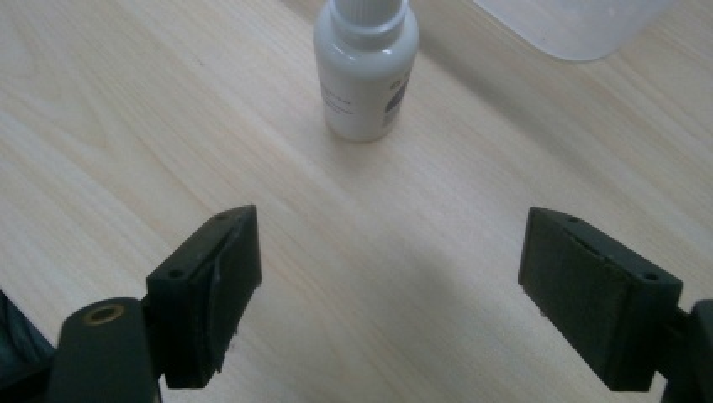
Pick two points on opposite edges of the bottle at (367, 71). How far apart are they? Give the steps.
True size ~ 2.7 cm
Opposite edges: (318, 71), (411, 71)
Size in pixels = 411 - 318 = 93 px
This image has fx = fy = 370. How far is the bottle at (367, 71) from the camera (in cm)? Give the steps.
Depth = focal length * true size / size in pixels = 370 * 2.7 / 93 = 10.7 cm
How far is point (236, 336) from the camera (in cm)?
13.4
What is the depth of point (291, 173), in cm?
14.5
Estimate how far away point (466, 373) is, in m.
0.133
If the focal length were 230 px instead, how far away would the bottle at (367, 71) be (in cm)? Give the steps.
Depth = focal length * true size / size in pixels = 230 * 2.7 / 93 = 6.7 cm
